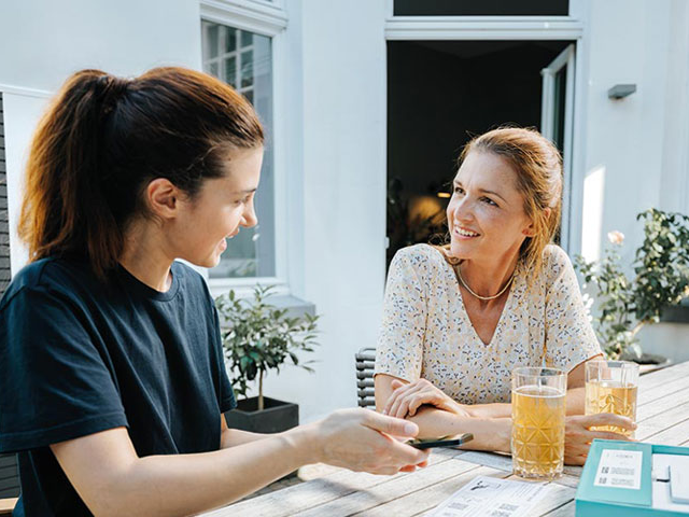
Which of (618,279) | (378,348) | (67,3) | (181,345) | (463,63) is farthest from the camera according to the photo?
(463,63)

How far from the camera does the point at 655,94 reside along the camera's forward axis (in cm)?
364

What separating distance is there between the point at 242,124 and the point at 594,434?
81 centimetres

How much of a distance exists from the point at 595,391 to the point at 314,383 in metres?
2.49

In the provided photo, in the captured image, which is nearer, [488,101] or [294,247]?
[294,247]

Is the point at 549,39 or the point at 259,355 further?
the point at 549,39

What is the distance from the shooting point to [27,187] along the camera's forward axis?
3.12 feet

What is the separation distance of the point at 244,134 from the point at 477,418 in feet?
2.34

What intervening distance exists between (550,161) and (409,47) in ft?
19.5

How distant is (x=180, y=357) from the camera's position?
1071 millimetres

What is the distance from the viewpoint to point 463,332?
4.94 ft

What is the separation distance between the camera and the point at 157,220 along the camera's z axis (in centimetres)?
97

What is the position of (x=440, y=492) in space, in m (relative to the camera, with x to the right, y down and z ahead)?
(0.15, 0.37, 0.99)

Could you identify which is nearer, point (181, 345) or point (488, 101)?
point (181, 345)

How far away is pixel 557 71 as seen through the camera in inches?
160

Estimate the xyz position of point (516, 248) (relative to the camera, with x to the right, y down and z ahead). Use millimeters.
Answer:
(434, -26, 1570)

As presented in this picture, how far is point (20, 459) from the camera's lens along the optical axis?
0.89 metres

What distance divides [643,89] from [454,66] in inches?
160

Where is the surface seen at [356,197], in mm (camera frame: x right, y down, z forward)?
(72, -352, 3605)

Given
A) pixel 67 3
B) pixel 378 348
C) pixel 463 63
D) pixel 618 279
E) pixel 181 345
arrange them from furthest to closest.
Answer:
pixel 463 63
pixel 618 279
pixel 67 3
pixel 378 348
pixel 181 345

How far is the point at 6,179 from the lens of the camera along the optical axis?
2.22 m

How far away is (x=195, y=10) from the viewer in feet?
9.98

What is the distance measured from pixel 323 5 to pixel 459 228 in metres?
2.37
